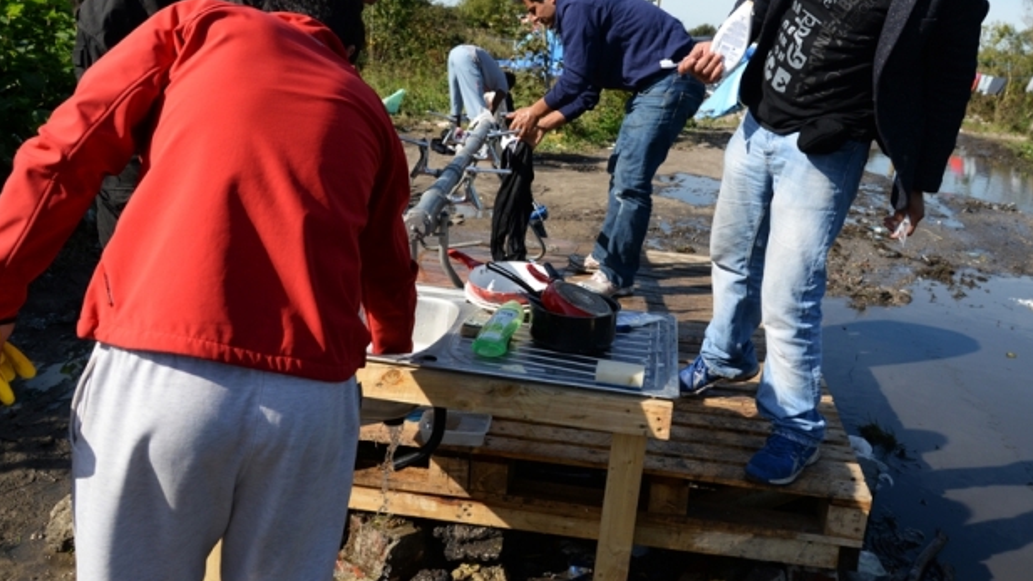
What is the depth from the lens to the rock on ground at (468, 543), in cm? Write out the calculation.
Opposite edges: (434, 536), (504, 537)
Real span across the view: about 23.1 cm
Span in the image = sqrt((504 - 434)^2 + (537 - 536)^2) = 70 px
Focal length: about 910 px
Depth = focal length * real span / span in the image = 910 * 23.1 / 70 = 300.3 cm
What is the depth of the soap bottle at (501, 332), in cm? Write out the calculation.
Opposite edges: (517, 301), (484, 357)
Real span across the view: about 18.0 cm
Span in the image = sqrt((517 - 484)^2 + (357 - 301)^2) = 65 px
Depth = focal length * real span / span in the image = 910 * 18.0 / 65 = 252.0 cm
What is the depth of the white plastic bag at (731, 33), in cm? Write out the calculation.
Opposite edges: (753, 7), (722, 76)
Real span across the view: about 23.7 cm
Span in the image = sqrt((753 - 722)^2 + (76 - 7)^2) = 76 px
Depth = focal length * real span / span in the image = 910 * 23.7 / 76 = 283.8 cm
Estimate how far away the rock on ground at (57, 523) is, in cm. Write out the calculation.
Opposite edges: (63, 496), (65, 552)
Real span across the view: about 17.8 cm
Span in the image = sqrt((65 - 63)^2 + (552 - 496)^2) = 56 px
Depth = focal length * real span / span in the image = 910 * 17.8 / 56 = 289.2 cm
